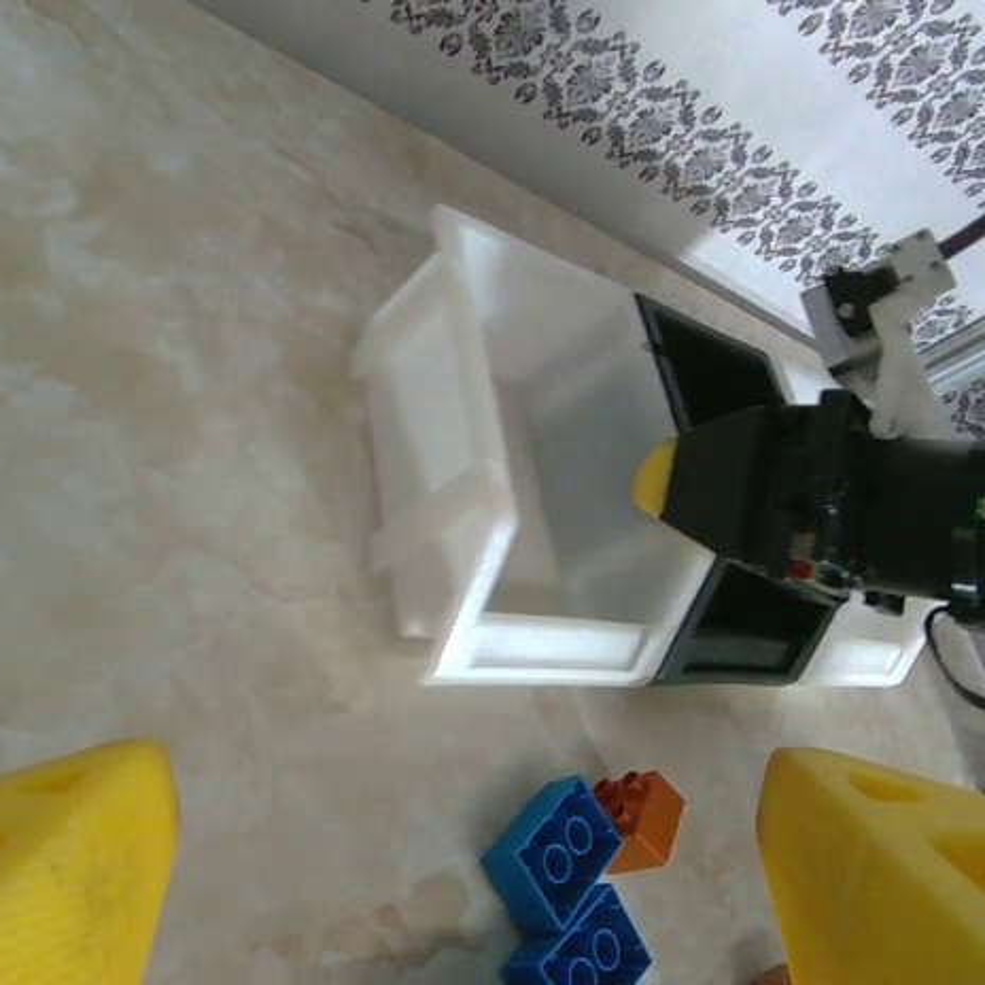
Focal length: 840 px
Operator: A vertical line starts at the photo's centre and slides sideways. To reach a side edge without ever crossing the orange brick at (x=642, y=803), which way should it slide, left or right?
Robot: left
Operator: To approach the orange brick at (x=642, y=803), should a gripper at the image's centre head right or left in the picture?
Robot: right
